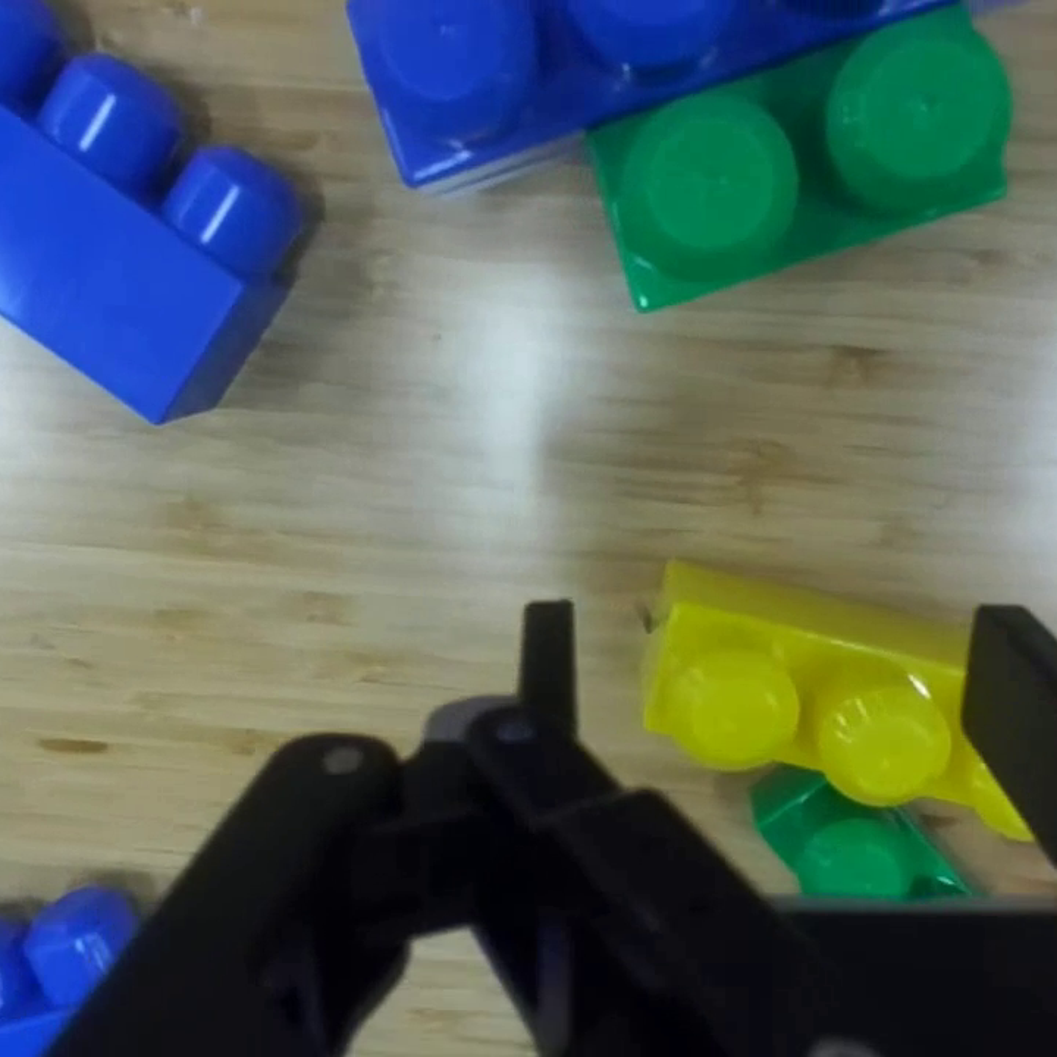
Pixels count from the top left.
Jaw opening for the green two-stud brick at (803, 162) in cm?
2.9 cm
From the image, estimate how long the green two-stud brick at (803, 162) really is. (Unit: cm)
5.8 cm
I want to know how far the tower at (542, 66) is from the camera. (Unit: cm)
16.5 cm
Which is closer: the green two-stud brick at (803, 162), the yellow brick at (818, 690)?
The green two-stud brick
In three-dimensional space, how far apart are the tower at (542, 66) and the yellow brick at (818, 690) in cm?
13.0 cm
